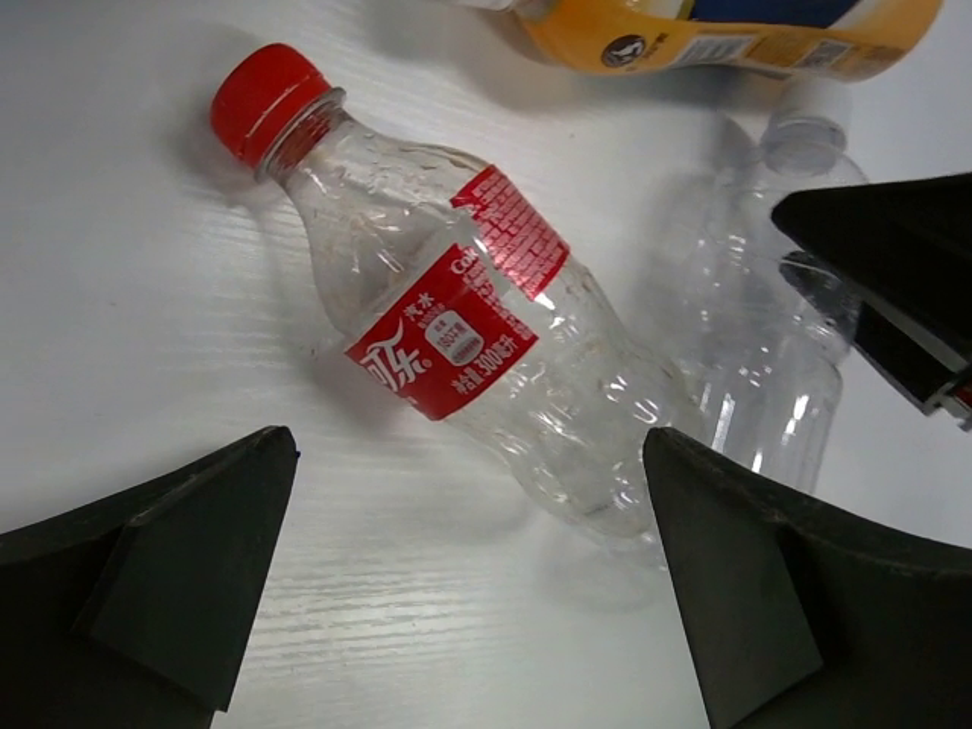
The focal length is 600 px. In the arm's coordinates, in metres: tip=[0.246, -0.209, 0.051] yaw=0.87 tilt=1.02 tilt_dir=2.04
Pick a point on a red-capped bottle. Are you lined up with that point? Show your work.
Red-capped bottle: at (456, 342)
Where the gripper would land if lowered vertically: (399, 427)
Error right in the picture ≈ -0.007 m, ignoring height (the point only appears right of the landing spot because of the viewpoint)
Error up in the picture ≈ 0.023 m
Picture right, in the arm's axes = (cos(yaw), sin(yaw)) = (cos(0.87), sin(0.87)) = (0.645, 0.764)
Picture up, in the arm's axes = (-sin(yaw), cos(yaw)) = (-0.764, 0.645)
Move = error right × picture right + error up × picture up = -0.007 × (0.645, 0.764) + 0.023 × (-0.764, 0.645) = (-0.022, 0.009) m
Target = tip + move = (0.246, -0.209) + (-0.022, 0.009) = (0.224, -0.200) m
Distance to move = √((-0.022)² + 0.009²) = 0.024 m
Lined up (within 0.02 m)? 0.024 ≥ 0.02, so no
